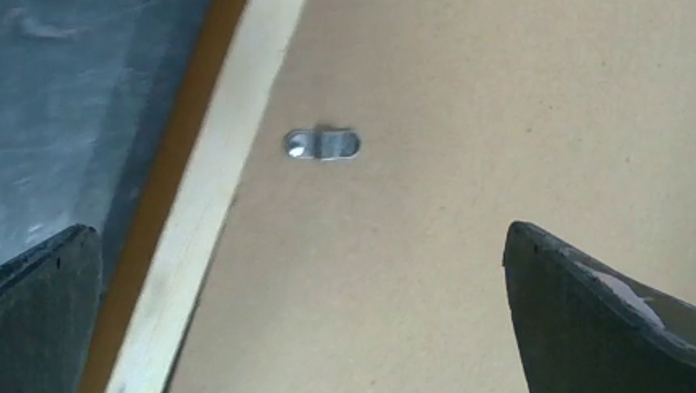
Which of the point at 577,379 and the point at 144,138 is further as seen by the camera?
the point at 144,138

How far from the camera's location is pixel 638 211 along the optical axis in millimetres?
301

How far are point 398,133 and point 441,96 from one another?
1.9 centimetres

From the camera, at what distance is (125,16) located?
164mm

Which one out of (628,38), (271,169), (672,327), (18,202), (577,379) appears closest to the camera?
(672,327)

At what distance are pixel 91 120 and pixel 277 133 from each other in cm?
4.8

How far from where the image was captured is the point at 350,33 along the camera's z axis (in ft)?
0.629

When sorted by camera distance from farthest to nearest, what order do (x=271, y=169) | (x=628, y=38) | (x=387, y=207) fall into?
(x=628, y=38), (x=387, y=207), (x=271, y=169)

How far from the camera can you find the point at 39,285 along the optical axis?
0.371 feet

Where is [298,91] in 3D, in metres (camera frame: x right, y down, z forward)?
(-0.014, -0.029, 0.187)

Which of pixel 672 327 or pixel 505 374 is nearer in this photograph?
pixel 672 327

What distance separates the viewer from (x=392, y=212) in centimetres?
22.2

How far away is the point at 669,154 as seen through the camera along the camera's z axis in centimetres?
30.3

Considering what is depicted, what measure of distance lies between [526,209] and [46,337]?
18.5 centimetres

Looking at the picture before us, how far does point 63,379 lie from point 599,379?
90mm

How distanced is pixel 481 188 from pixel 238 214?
0.093m

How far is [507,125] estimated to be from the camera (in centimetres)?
24.1

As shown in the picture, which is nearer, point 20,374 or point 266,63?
point 20,374

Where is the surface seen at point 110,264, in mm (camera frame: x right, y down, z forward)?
(-63, 18, 182)

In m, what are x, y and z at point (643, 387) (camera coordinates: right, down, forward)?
(0.037, 0.024, 0.091)

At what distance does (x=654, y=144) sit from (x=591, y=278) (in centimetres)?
20.7

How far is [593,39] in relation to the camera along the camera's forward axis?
253 mm

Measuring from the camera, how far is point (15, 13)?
15.0 centimetres
